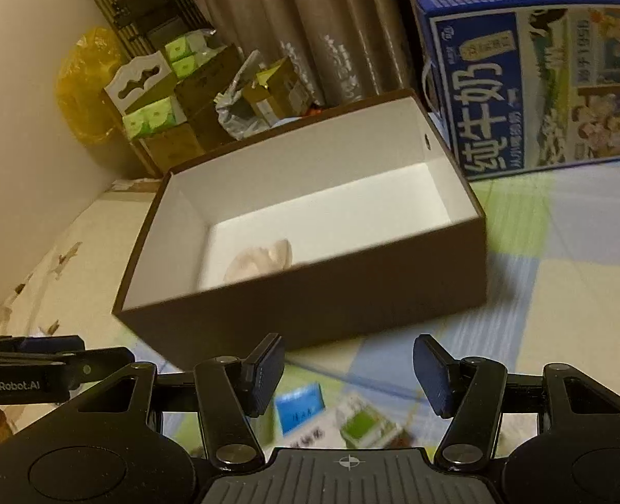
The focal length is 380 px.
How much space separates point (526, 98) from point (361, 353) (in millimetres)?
321

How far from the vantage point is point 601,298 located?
28.4 cm

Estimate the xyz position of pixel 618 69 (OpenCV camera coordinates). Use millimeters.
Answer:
(335, -205, 288)

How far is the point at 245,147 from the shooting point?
479mm

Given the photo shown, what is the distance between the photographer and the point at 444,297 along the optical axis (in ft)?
1.047

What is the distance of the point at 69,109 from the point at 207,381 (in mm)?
1683

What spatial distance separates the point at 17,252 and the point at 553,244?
72.30 inches

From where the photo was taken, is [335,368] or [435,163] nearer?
[335,368]

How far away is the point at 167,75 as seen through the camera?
53.72 inches

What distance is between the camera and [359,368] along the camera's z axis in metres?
0.340

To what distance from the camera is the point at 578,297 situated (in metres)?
0.295

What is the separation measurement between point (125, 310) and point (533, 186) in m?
0.466

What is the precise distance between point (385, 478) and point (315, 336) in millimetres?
308

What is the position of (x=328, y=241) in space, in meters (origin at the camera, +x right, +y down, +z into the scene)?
(0.022, -0.012, 0.466)

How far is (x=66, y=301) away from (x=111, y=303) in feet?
0.948

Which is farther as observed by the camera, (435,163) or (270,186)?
(270,186)

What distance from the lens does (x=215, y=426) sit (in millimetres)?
68

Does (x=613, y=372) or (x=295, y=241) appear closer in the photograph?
(x=613, y=372)

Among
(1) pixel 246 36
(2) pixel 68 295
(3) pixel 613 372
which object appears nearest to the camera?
(3) pixel 613 372

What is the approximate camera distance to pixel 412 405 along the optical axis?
0.299 m

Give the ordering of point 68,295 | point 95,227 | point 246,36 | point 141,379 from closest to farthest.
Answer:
1. point 141,379
2. point 68,295
3. point 95,227
4. point 246,36

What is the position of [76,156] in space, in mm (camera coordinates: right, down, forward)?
(-1073, -426, 1484)

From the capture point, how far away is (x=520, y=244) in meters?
0.361
